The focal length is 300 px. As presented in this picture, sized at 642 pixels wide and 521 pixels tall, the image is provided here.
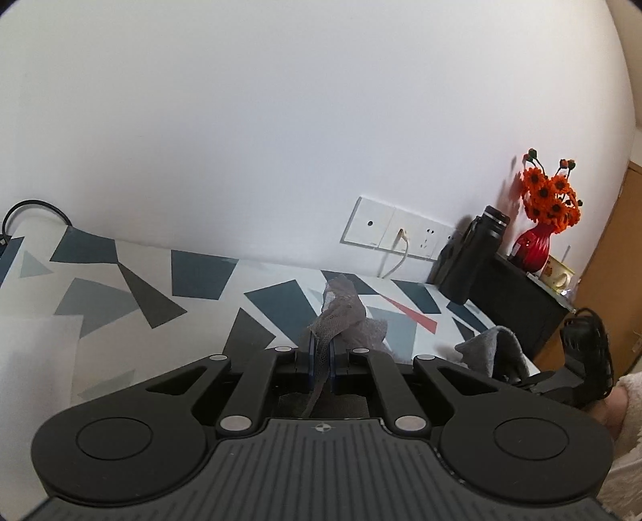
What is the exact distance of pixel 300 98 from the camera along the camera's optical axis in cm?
39.1

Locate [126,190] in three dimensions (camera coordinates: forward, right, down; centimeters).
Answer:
(35.5, -28.0, -10.7)

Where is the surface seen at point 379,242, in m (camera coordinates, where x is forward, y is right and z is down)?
(0.593, 0.115, -0.045)

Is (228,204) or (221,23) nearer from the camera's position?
(221,23)

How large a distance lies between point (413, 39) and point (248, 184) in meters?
0.380

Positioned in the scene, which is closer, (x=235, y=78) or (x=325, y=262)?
(x=235, y=78)

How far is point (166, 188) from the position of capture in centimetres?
38.2

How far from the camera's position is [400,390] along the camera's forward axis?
0.246ft

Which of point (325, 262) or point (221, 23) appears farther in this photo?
point (325, 262)

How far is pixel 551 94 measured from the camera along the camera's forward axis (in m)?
0.579

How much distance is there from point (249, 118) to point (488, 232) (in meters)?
0.548

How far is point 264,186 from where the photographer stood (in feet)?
1.455

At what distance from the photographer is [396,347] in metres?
0.431

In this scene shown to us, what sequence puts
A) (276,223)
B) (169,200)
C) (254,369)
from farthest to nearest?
(276,223) → (169,200) → (254,369)

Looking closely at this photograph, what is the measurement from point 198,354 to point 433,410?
0.870 ft

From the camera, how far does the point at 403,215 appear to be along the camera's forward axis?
1.900 ft

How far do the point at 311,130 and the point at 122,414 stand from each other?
443 mm

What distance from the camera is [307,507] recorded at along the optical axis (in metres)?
0.037

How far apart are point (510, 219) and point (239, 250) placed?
0.762 metres

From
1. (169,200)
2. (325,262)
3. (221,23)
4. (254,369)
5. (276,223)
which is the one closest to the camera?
(254,369)

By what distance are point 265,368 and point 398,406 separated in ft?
0.139

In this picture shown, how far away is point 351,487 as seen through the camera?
0.138ft

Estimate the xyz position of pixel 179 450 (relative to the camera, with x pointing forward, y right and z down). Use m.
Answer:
(0.047, -0.029, 0.038)
